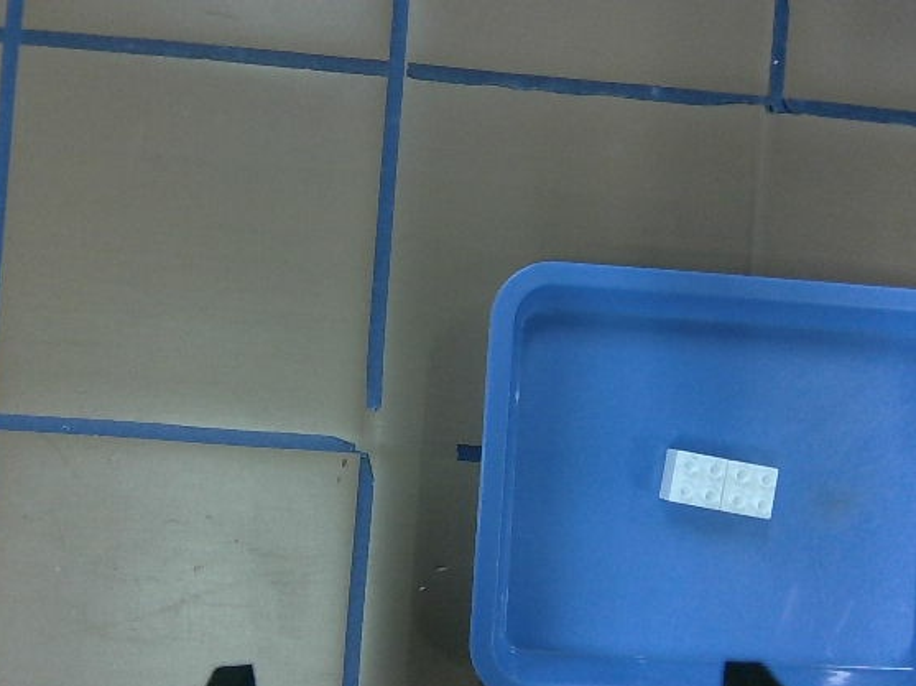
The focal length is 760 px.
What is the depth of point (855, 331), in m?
0.492
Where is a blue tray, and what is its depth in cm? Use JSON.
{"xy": [617, 593], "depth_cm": 48.7}
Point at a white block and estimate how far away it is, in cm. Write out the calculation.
Position in the image: (701, 481)
Opposite edges: (664, 473), (773, 494)
Apparent size = √((773 − 664)² + (494 − 473)²) = 111 px
Actual size ≈ 6.9 cm
Distance = focal length × actual size ÷ apparent size = 760 × 6.9 ÷ 111 = 47.2 cm
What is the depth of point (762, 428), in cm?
49.2
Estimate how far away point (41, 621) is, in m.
0.473
